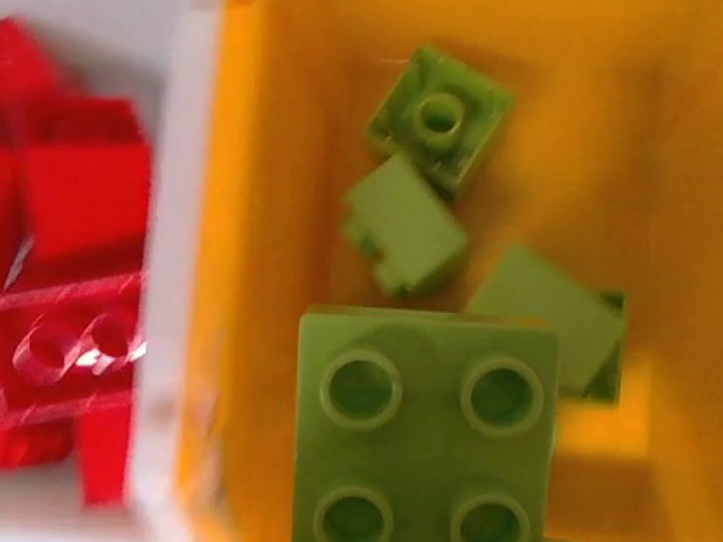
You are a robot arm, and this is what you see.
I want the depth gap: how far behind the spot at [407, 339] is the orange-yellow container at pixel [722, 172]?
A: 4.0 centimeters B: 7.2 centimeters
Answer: B
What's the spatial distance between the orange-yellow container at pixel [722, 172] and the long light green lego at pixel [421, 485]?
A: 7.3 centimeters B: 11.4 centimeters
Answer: B
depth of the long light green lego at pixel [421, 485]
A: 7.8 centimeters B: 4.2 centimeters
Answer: A
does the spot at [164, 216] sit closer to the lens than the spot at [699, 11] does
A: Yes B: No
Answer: A
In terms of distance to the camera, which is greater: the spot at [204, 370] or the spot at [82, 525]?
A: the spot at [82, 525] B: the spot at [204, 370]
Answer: A
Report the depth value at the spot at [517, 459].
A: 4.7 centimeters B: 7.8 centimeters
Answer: B
